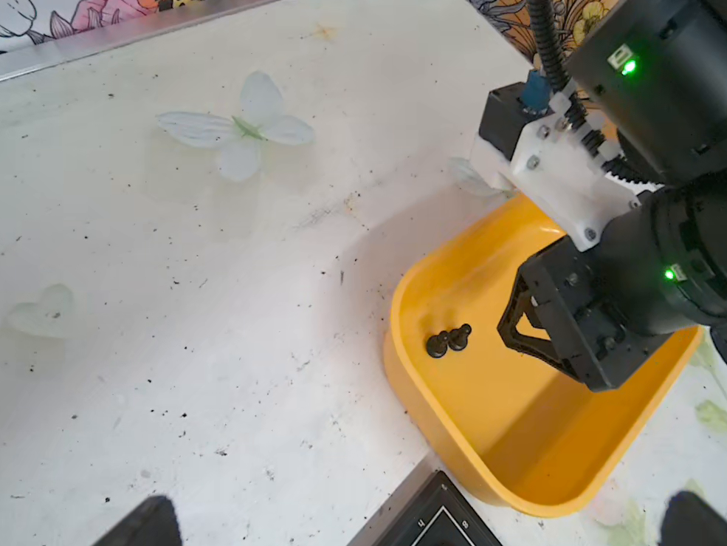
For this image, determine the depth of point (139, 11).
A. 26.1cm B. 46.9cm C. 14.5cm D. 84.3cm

B. 46.9cm

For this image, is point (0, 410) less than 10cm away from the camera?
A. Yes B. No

B. No

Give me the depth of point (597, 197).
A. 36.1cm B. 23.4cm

B. 23.4cm

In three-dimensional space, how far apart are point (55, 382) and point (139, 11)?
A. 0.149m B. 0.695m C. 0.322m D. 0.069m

C. 0.322m

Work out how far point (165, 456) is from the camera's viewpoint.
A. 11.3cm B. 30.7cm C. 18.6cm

B. 30.7cm

